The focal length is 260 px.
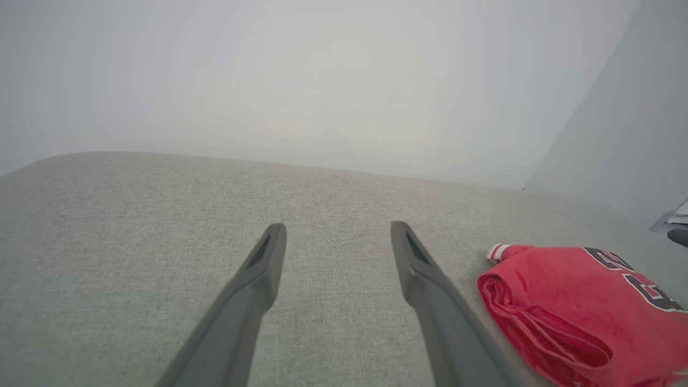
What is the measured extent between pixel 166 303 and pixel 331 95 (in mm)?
439

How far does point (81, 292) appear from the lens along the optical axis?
0.563 feet

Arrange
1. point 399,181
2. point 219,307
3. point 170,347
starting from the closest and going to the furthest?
1. point 219,307
2. point 170,347
3. point 399,181

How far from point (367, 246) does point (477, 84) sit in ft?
1.59

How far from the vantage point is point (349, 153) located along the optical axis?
593 mm

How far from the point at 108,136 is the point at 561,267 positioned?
713 mm

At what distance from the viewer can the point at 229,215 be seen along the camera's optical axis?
0.26 m

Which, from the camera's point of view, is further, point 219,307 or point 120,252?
point 120,252

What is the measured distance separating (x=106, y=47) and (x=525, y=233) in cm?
68.9

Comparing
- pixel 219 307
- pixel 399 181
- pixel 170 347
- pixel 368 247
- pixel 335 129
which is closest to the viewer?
pixel 219 307

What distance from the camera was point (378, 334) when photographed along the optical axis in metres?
0.18

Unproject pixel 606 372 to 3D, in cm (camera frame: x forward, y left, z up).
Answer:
(14.0, -15.6, -11.1)

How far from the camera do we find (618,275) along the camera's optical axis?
0.746 ft

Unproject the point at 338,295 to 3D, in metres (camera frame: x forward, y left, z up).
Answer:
(0.203, 0.002, -0.086)

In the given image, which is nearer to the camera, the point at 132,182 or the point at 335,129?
the point at 132,182

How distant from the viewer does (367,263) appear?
0.772 feet

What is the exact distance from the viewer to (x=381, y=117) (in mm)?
560

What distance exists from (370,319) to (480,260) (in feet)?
0.48

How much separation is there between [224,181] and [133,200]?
9.1 cm

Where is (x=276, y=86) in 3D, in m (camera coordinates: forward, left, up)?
(0.491, 0.122, 0.183)

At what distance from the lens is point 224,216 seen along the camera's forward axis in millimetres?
256

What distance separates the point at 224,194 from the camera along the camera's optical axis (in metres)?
0.29

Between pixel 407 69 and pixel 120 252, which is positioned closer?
pixel 120 252
